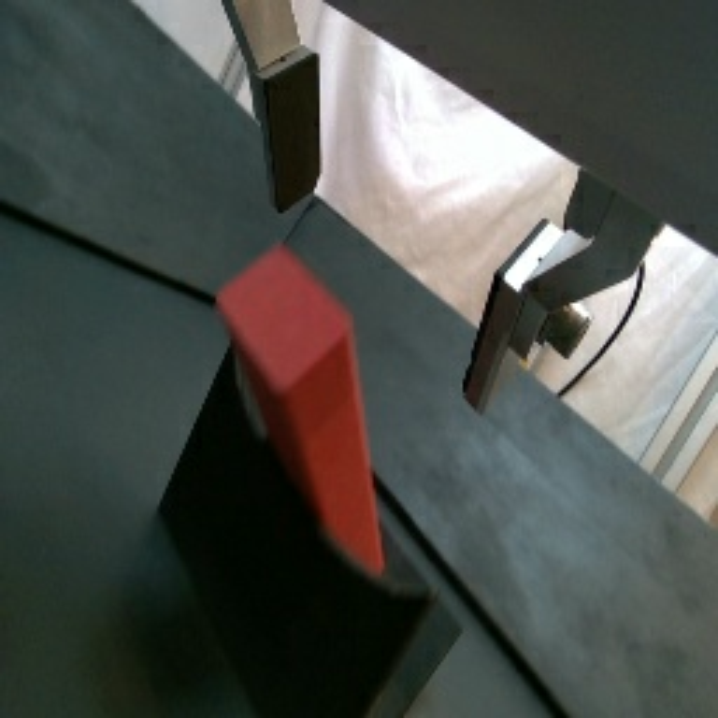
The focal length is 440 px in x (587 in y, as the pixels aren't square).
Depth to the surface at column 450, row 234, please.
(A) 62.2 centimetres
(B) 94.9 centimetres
(A)
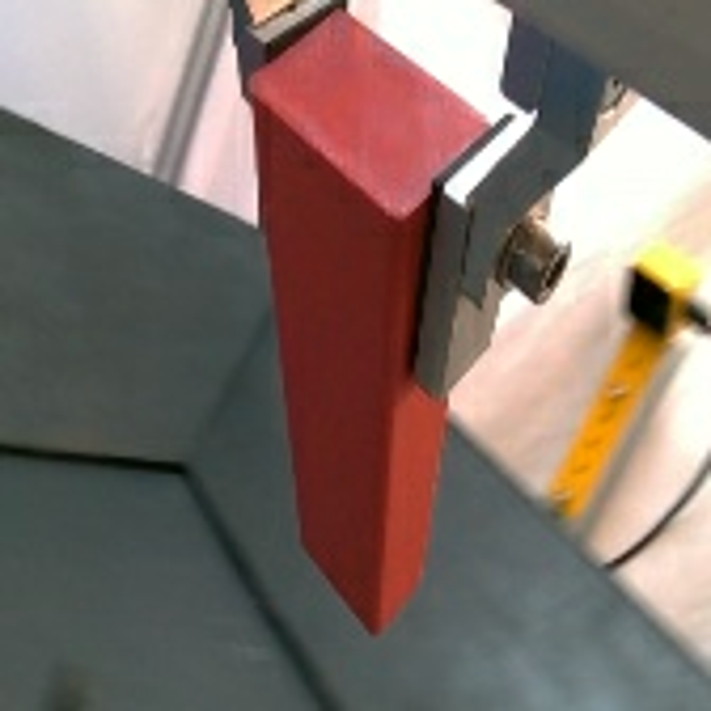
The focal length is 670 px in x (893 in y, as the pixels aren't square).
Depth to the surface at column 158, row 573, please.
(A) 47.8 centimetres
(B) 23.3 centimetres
(A)
